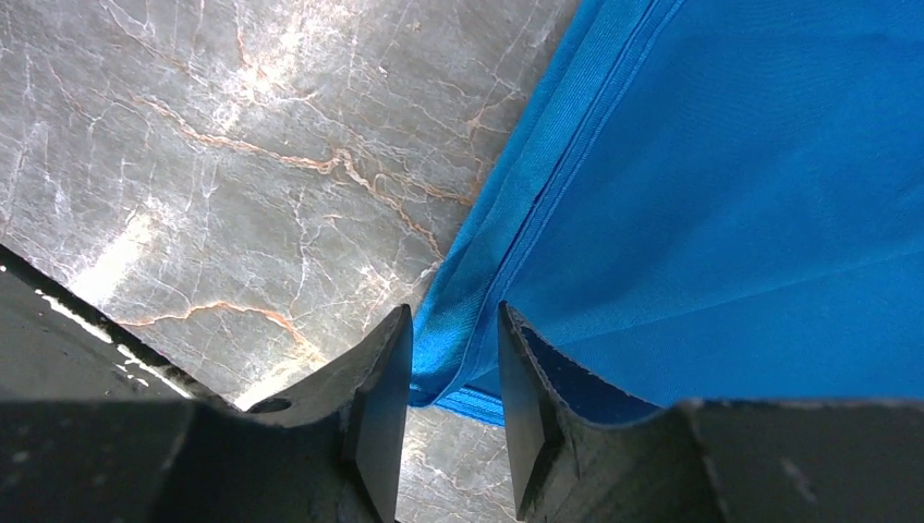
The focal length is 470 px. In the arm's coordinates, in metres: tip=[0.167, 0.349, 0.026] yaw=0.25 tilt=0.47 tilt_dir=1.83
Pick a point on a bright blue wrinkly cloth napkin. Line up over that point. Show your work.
Bright blue wrinkly cloth napkin: pixel (694, 226)
Going straight down, the gripper lands at: (455, 296)
Gap right in the picture ≈ 0.078 m
Gap up in the picture ≈ 0.026 m
Picture right, in the arm's axes = (cos(yaw), sin(yaw)) = (cos(0.25), sin(0.25)) = (0.969, 0.247)
Picture up, in the arm's axes = (-sin(yaw), cos(yaw)) = (-0.247, 0.969)
Move = gap right * picture right + gap up * picture up = 0.078 * (0.969, 0.247) + 0.026 * (-0.247, 0.969) = (0.069, 0.044) m
Goal = tip + move = (0.167, 0.349) + (0.069, 0.044) = (0.236, 0.393) m
Distance to move = sqrt(0.069^2 + 0.044^2) = 0.082 m
Already lined up (within 0.02 m)? 0.082 >= 0.02, so no
